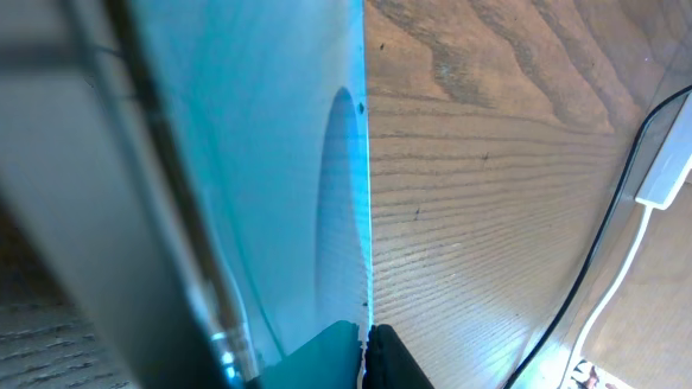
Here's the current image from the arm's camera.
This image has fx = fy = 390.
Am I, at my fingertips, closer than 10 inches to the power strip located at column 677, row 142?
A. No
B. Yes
A
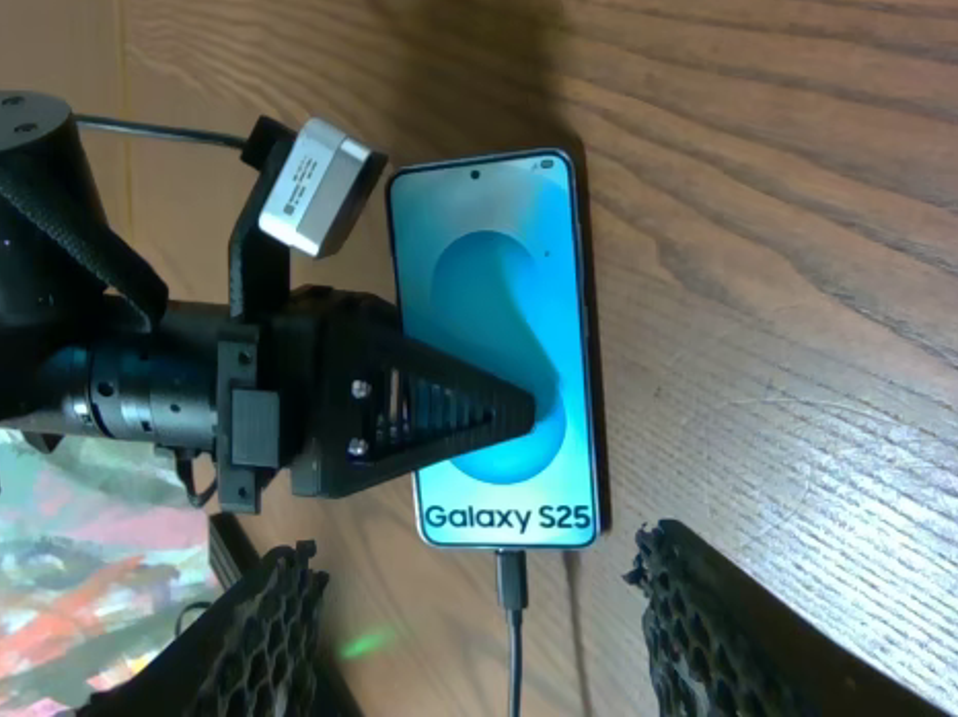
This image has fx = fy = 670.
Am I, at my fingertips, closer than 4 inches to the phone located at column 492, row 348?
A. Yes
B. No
B
